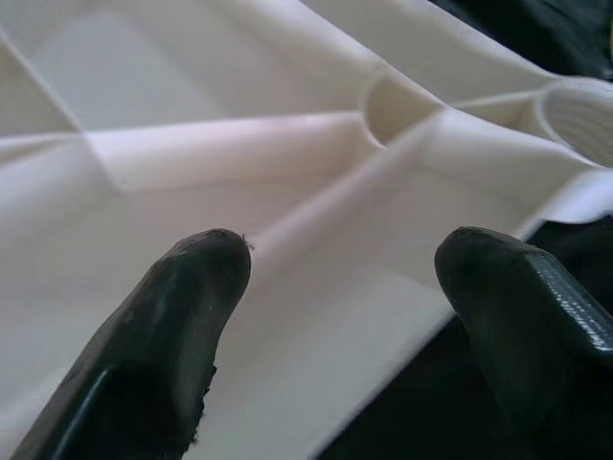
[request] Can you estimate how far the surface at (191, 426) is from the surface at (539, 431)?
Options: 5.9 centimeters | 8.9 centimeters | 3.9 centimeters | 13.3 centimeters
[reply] 5.9 centimeters
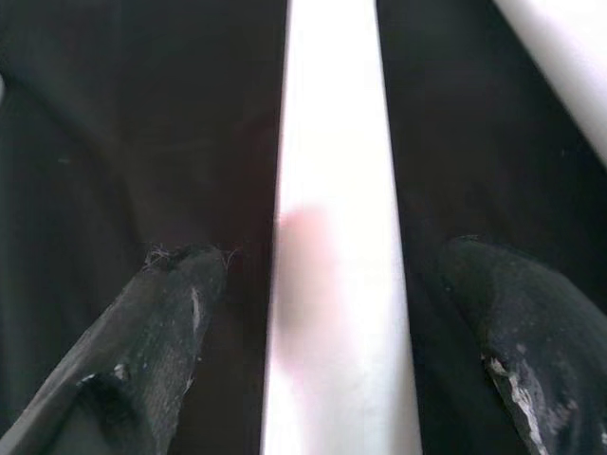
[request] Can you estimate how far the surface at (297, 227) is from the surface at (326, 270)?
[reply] 1.9 centimeters
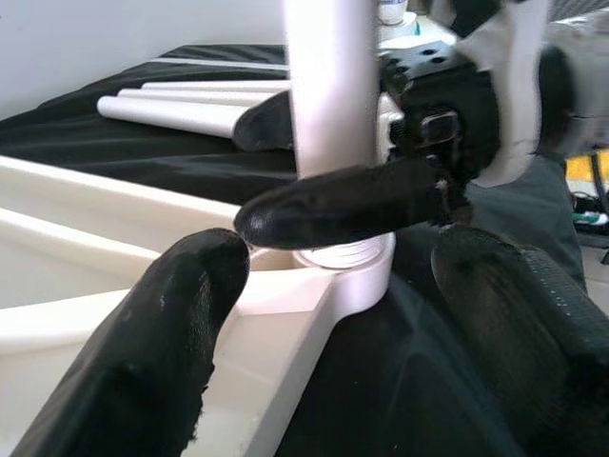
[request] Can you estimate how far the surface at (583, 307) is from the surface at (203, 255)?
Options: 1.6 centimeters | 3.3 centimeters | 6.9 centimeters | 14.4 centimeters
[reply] 6.9 centimeters
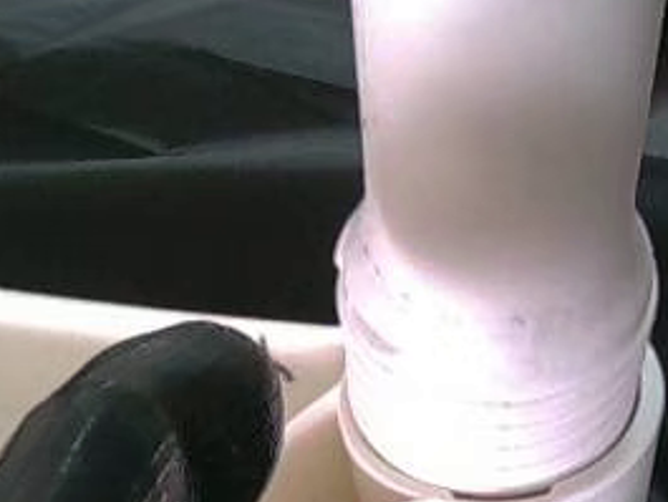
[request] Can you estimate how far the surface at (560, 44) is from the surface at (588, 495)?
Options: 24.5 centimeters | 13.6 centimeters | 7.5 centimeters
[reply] 7.5 centimeters
